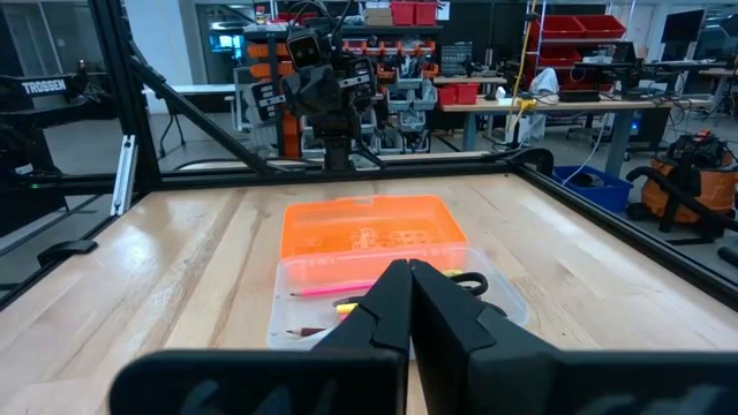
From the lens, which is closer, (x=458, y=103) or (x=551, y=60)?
(x=458, y=103)

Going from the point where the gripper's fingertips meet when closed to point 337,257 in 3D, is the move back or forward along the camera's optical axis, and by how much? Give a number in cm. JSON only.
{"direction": "forward", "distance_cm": 29.3}

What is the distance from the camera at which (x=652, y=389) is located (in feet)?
0.118

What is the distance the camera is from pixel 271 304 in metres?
0.379

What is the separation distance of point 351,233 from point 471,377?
0.454 metres

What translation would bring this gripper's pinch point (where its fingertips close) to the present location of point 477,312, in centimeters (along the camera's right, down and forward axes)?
(1.0, 0.1, -3.7)

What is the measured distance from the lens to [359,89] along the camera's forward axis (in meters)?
0.567

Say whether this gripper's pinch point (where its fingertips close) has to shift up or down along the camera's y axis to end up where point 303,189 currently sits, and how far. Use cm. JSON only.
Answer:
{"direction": "up", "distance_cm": 5.4}

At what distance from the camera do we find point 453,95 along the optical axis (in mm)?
2285

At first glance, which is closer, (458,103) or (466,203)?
(466,203)

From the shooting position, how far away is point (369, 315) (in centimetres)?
7.0

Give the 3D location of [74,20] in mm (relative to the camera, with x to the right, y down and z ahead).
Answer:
(-2951, -1875, 3689)

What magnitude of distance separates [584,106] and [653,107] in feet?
1.929

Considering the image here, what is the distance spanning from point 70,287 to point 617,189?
2.787 m

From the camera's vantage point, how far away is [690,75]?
147.93 inches

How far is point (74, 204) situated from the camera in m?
2.759

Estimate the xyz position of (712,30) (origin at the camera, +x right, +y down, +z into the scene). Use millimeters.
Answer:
(3481, -1829, 3819)

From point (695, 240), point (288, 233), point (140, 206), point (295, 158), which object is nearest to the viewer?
point (288, 233)

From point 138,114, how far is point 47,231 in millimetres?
2592

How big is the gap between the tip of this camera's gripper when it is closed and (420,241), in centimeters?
38.2

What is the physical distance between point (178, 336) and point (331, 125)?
454 mm

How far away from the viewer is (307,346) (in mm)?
311

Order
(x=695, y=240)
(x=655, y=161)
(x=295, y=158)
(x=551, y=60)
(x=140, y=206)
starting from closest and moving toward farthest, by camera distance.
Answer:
(x=140, y=206) → (x=295, y=158) → (x=695, y=240) → (x=655, y=161) → (x=551, y=60)

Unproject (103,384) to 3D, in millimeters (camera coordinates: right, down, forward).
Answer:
(-208, 136, 287)

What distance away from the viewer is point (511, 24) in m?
3.771

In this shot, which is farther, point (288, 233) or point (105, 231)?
point (105, 231)

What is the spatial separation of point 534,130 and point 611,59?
1.104m
